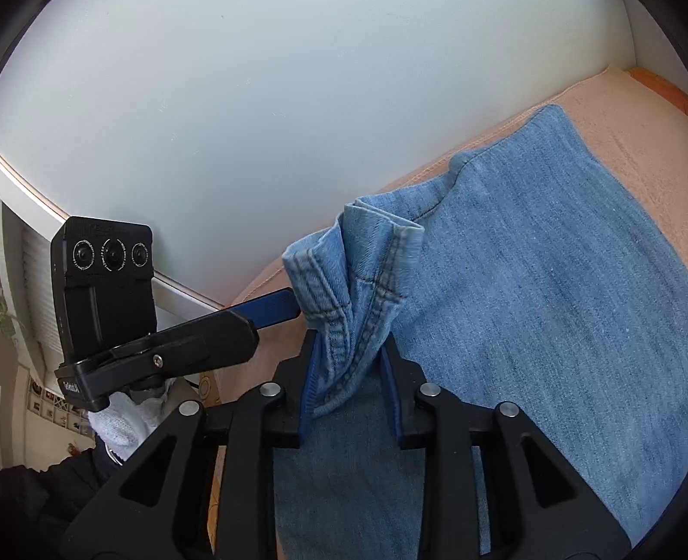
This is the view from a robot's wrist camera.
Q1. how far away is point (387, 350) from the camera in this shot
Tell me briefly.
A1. From where the picture was taken, point (387, 350) is about 4.4 inches away.

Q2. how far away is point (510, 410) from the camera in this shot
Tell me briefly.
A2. From where the picture was taken, point (510, 410) is about 2.5 inches away.

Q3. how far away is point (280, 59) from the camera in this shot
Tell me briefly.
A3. From where the picture was taken, point (280, 59) is about 5.9 inches away.

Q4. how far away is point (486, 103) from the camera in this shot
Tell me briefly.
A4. From where the picture was taken, point (486, 103) is about 7.4 inches away.

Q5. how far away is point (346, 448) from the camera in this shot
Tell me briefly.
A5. From where the picture was taken, point (346, 448) is about 4.9 inches away.

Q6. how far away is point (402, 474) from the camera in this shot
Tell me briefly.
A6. From where the picture was taken, point (402, 474) is about 3.9 inches away.

